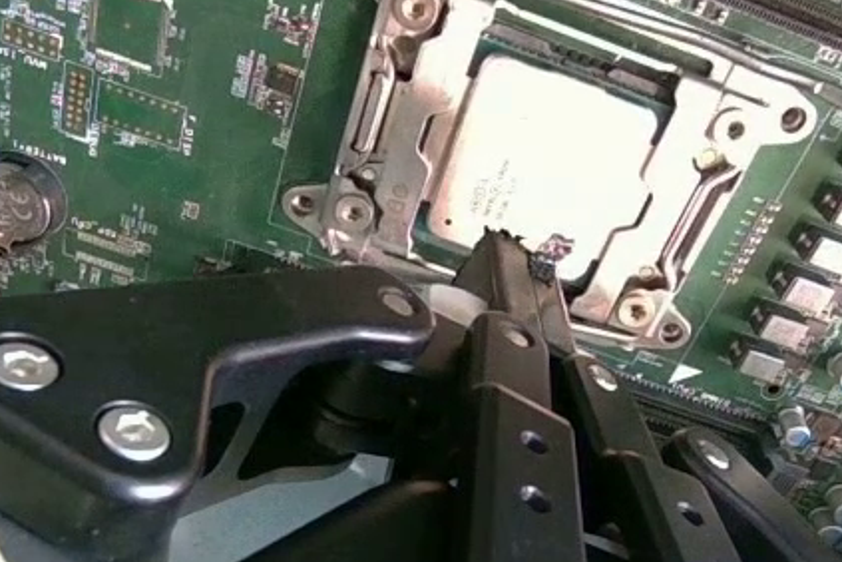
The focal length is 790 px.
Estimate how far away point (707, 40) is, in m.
0.157
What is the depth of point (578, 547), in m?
0.079
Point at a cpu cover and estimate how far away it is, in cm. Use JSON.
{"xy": [403, 82], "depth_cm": 16.2}
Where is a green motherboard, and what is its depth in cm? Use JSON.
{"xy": [192, 80], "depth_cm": 17.1}
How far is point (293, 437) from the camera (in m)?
0.108
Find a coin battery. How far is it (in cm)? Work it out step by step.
Position in the image: (12, 198)
Endpoints: (2, 154), (26, 243)
Span in the image = sqrt((26 - 2)^2 + (243 - 154)^2) = 92 px
Actual span ≈ 2.1 cm
Depth = focal length * actual span / span in the image = 790 * 2.1 / 92 = 18.0 cm
